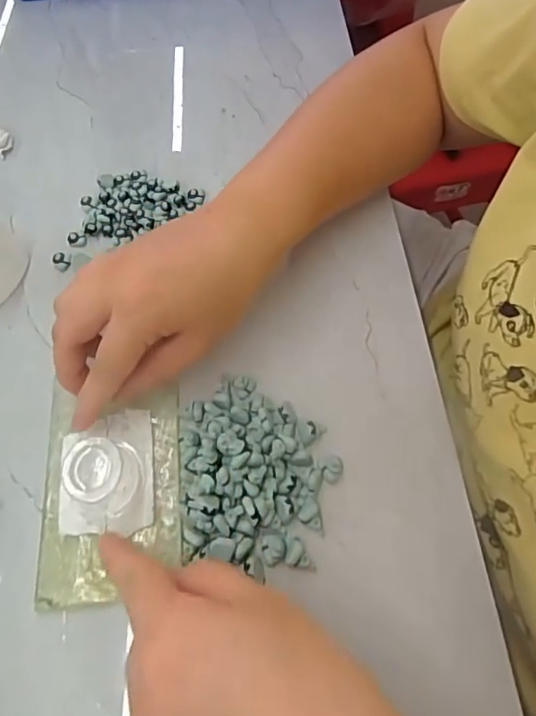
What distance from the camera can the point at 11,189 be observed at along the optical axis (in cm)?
35.1

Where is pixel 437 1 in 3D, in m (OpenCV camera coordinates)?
(0.460, -0.942, 1.229)

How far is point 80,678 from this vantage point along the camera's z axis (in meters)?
0.28

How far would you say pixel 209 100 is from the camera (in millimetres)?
384

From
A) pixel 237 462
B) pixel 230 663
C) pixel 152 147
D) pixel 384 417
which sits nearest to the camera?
pixel 230 663

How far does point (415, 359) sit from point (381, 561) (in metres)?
0.10

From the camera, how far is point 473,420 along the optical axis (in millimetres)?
313

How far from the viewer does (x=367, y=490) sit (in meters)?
0.31

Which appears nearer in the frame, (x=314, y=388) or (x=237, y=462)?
(x=237, y=462)

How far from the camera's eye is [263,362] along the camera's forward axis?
327 millimetres

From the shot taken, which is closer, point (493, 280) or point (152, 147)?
point (493, 280)

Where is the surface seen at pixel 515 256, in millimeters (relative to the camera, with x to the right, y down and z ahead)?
(131, -59, 292)

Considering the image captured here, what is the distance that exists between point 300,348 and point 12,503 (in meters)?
0.17

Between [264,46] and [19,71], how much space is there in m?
0.22

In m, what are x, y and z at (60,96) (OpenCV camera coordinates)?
(-0.175, -0.217, 0.384)

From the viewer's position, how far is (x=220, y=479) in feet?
0.94

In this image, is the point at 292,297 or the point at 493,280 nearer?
the point at 493,280

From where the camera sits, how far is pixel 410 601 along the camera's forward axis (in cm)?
30.3

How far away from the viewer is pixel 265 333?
1.096ft

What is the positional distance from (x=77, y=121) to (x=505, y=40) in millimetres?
306

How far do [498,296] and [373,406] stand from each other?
0.09 m

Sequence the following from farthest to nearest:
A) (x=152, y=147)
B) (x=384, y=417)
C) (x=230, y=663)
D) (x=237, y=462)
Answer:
(x=152, y=147) > (x=384, y=417) > (x=237, y=462) > (x=230, y=663)

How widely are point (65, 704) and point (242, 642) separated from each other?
0.390ft
